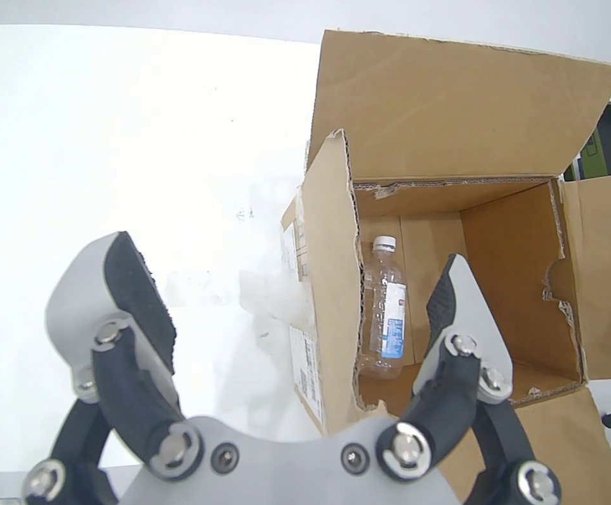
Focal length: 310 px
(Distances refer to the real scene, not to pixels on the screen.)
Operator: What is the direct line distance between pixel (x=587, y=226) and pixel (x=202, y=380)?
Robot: 49.5 centimeters
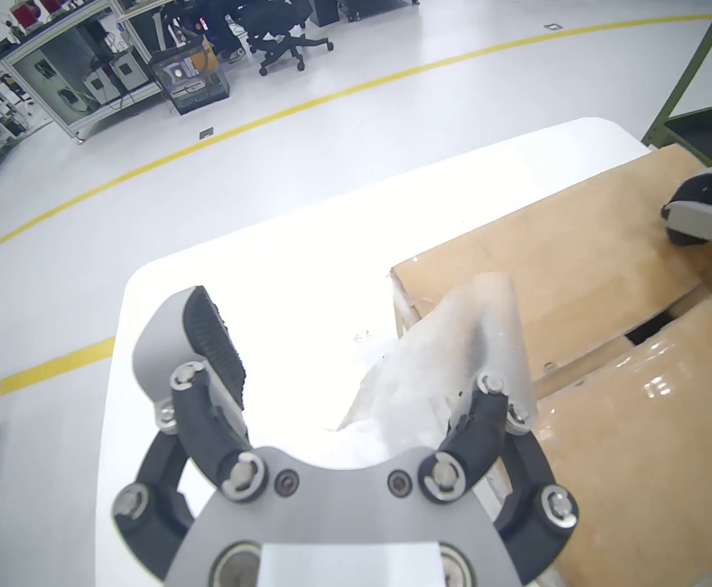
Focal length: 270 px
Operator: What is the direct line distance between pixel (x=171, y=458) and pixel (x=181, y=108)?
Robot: 289.7 centimeters
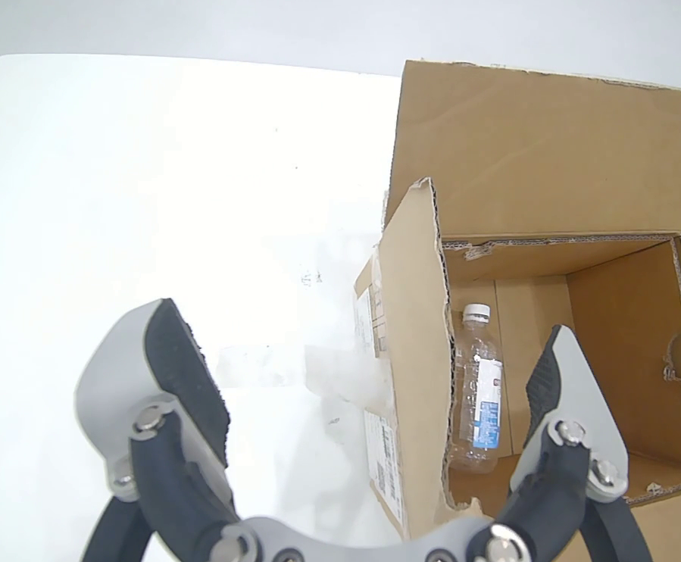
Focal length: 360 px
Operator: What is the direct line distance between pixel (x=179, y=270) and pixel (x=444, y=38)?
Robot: 131.8 centimeters
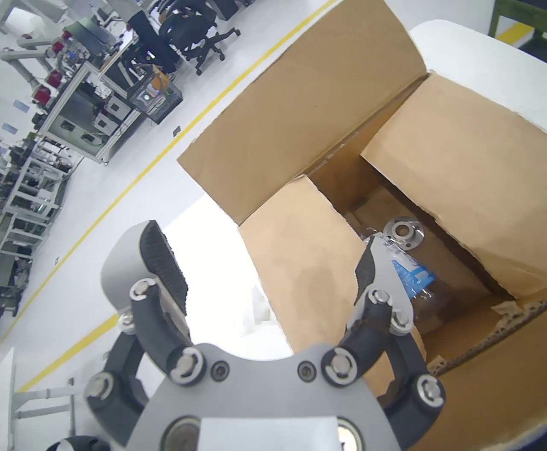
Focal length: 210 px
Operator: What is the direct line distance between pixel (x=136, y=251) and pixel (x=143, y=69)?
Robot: 320.0 centimeters
